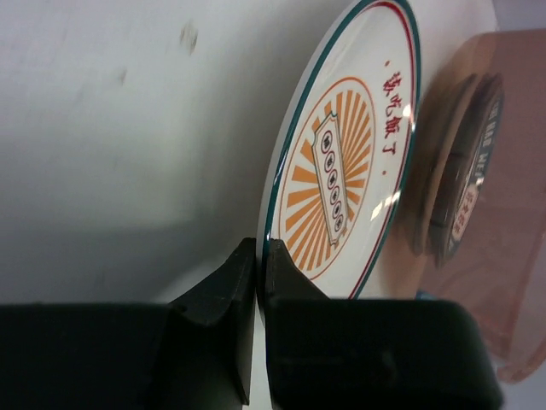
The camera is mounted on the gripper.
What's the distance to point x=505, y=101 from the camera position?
Somewhere near 28.6 cm.
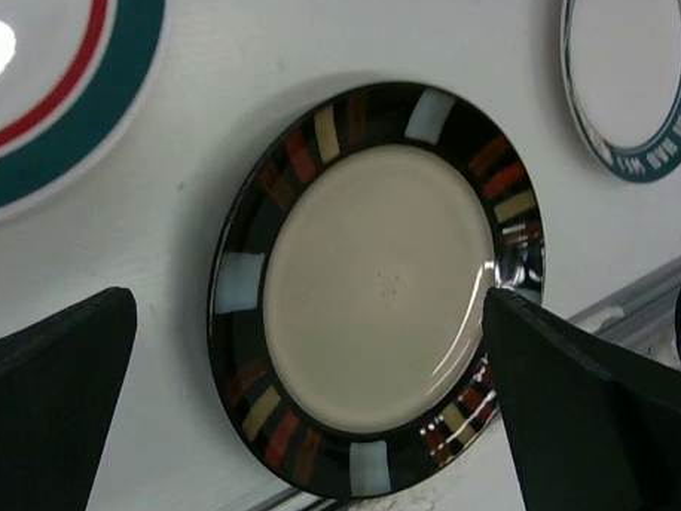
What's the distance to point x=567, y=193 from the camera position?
Somewhere near 41.2 cm.
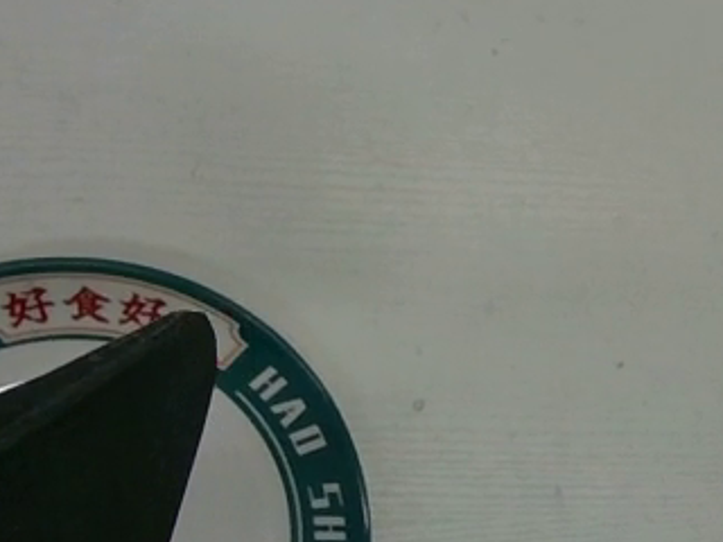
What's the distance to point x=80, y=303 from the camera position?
Somewhere near 31.5 cm.
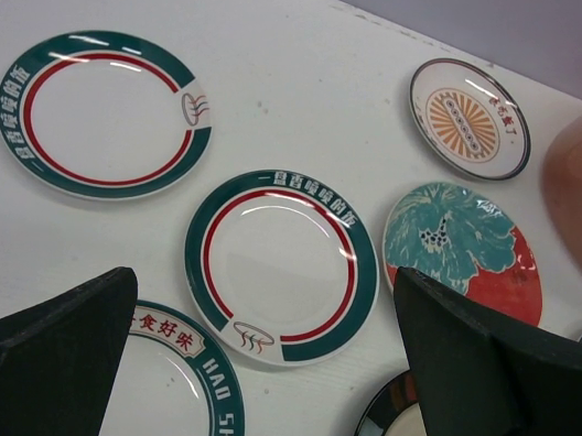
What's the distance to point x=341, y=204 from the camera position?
Somewhere near 46.5 cm.
